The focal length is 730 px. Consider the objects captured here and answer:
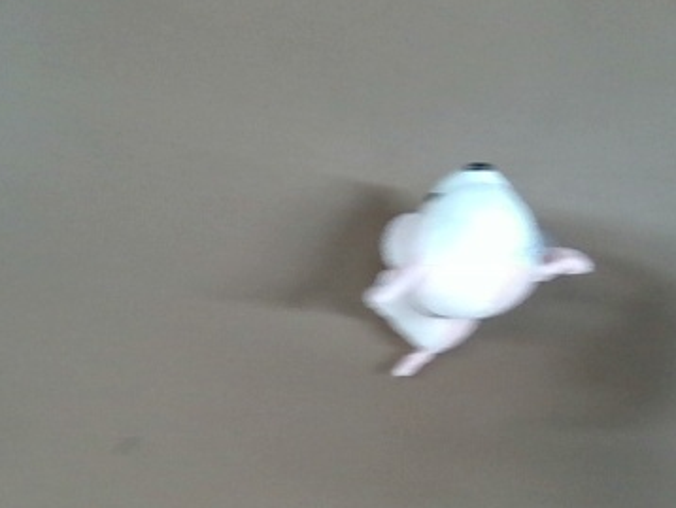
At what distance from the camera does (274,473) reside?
0.65 meters

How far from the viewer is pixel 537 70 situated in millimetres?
687

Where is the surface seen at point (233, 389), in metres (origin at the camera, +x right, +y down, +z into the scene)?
(-0.093, 0.121, 0.641)

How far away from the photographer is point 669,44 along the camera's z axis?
0.71 m

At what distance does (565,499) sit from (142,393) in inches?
16.56

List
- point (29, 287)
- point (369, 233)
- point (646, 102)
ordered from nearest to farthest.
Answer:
point (29, 287)
point (369, 233)
point (646, 102)

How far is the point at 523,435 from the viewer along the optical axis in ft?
2.28

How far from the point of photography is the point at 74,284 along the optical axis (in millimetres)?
614

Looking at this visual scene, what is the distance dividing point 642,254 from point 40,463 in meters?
0.59

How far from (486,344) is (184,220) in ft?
0.98

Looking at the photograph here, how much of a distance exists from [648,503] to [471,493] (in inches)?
7.61

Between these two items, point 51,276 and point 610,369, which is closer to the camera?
point 51,276

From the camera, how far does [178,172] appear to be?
2.062ft

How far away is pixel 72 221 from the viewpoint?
61.3 cm

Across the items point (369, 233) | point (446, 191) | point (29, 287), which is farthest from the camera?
point (369, 233)

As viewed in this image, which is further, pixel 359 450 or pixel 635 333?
pixel 635 333

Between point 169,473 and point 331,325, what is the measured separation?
0.19 meters

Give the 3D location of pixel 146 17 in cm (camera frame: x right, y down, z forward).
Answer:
(-15.8, -19.3, 62.2)

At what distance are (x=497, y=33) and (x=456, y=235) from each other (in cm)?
25.7

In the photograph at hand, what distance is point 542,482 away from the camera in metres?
0.70

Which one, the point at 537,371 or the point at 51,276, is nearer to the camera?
the point at 51,276

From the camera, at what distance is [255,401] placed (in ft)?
2.12

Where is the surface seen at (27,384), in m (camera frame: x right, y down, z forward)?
(-0.262, 0.110, 0.608)
